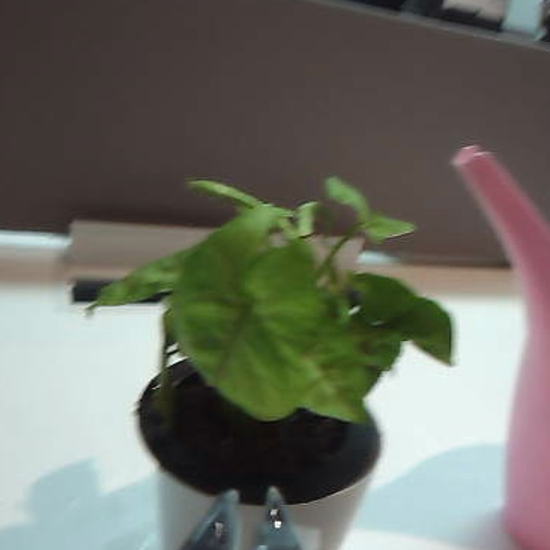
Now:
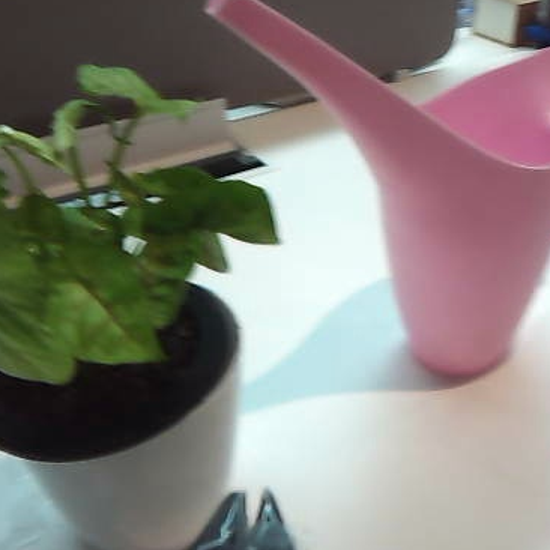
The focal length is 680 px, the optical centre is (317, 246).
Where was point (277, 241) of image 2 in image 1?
[449, 363]
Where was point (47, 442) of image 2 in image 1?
[206, 477]
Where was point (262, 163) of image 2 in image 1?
hidden
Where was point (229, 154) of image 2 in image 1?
hidden
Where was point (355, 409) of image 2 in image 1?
out of view
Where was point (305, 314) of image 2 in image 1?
[404, 454]
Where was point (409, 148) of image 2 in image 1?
out of view
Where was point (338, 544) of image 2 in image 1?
out of view
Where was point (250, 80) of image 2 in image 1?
hidden
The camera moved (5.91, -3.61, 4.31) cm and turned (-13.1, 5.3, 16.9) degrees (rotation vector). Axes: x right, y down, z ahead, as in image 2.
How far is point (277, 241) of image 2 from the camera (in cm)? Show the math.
Match in image 1: (449, 363)
Lens distortion: small
With the camera's turn undone = (449, 363) rotated by (13.1, -5.3, -16.9) degrees = (390, 175)
Parallax in x = 390 - 277 = 113 px
Pixels from centre = 390 - 317 = 73 px
Depth = (focal length · move right - pixels from centre · move ahead) / parallax = (680 · 5.91 - 73 · 4.31) / 113 = (4018.8 - 314.63) / 113 = 3704.17 / 113 = 32.8 cm
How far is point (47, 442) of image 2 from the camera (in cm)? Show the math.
Match in image 1: (206, 477)
Lens distortion: small
With the camera's turn undone = (206, 477) rotated by (13.1, -5.3, -16.9) degrees = (196, 348)
Parallax in x = 196 - 47 = 149 px
Pixels from centre = 196 - 317 = -121 px
Depth = (focal length · move right - pixels from centre · move ahead) / parallax = (680 · 5.91 - (-121) · 4.31) / 149 = (4018.8 - (-521.51)) / 149 = 4540.31 / 149 = 30.5 cm
